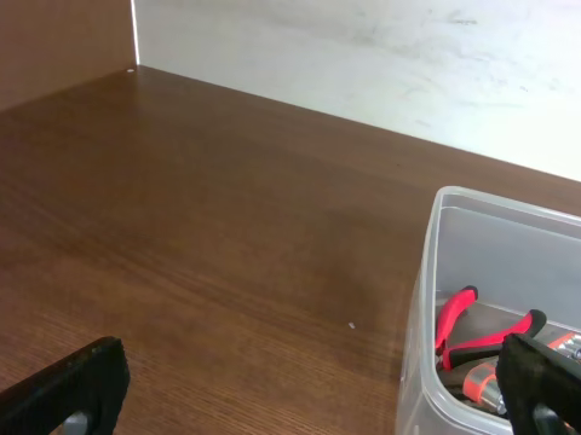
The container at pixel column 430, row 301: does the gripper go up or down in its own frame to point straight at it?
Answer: Shift down.
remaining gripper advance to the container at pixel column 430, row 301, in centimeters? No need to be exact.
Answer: 9 centimeters or so.
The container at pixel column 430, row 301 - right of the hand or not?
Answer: Yes
